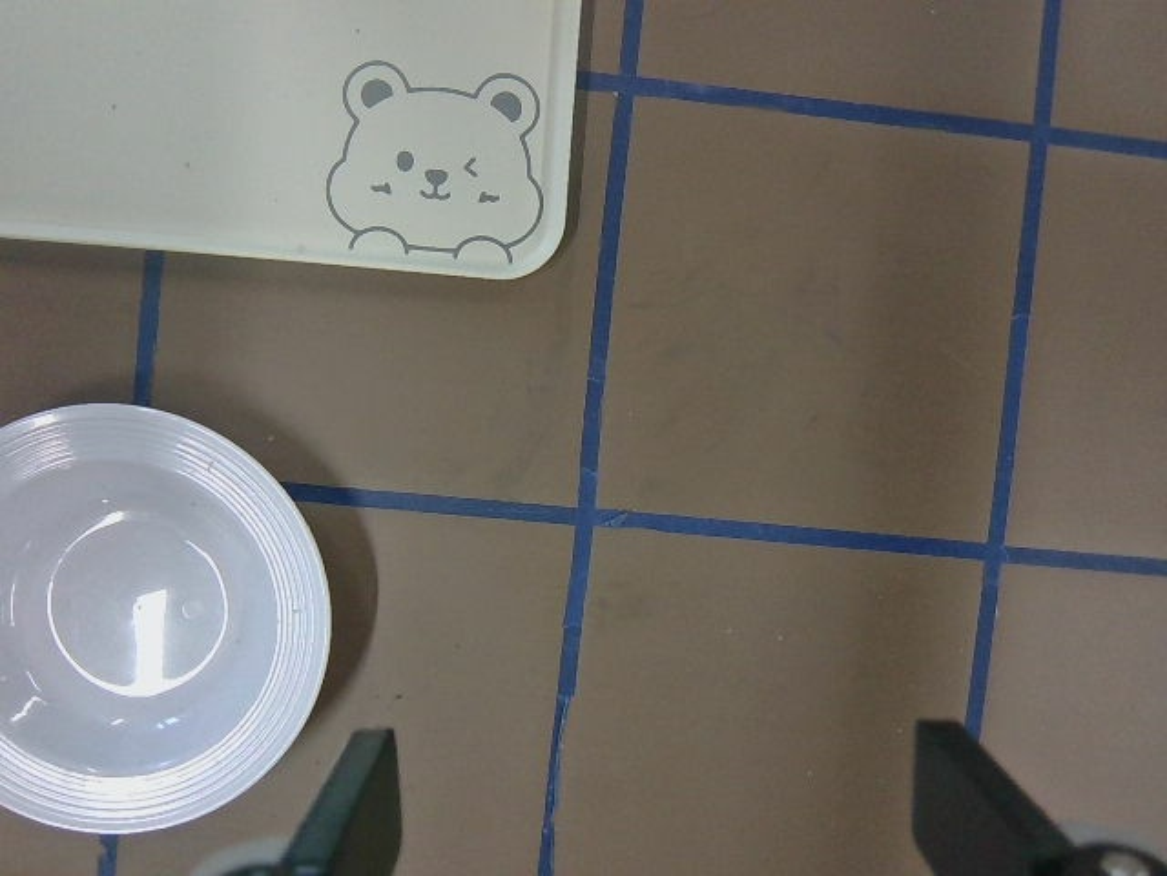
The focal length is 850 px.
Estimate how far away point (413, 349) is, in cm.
46.6
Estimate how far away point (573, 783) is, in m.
0.48
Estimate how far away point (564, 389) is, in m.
0.47
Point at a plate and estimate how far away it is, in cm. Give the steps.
Location: (168, 621)
Edge pixels: (165, 413), (165, 825)
Apparent size = 825 - 413 = 412 px
Real size ≈ 21.8 cm
Distance from the camera = focal length × real size / apparent size = 850 × 21.8 / 412 = 45.0 cm
